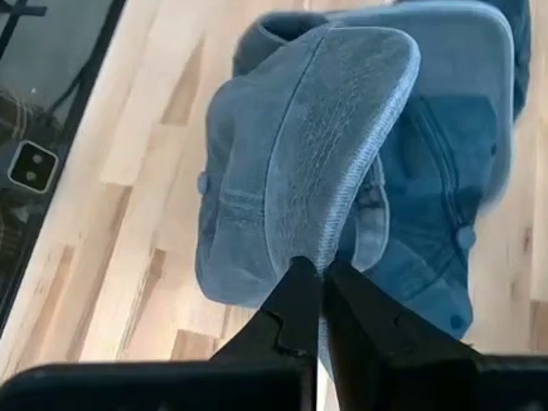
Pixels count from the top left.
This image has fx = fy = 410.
Taking the surface at (13, 364) as the reference, how far behind it is the surface at (236, 6) in depth (cm)? Round it.
About 6 centimeters
The surface at (495, 4) is how far from the camera (cm)? Round it.
About 29 centimeters
Along the viewing direction, how far away is the surface at (142, 260) (cm)? Round it.
About 38 centimeters
Please estimate how far the surface at (33, 110) lies from the surface at (495, 4). [cm] Round it.
About 44 centimeters
What's the camera depth reading for the surface at (338, 6) (cm)? Round it.
About 41 centimeters
Work out how far the surface at (33, 110) is from the camera's viewpoint. [cm] Round it.
About 43 centimeters
What depth does the camera see the surface at (37, 125) at (cm)? Round it.
About 42 centimeters
How much distance lies between the surface at (13, 364) and the surface at (338, 6), point to point (cm)? Round it.
About 47 centimeters
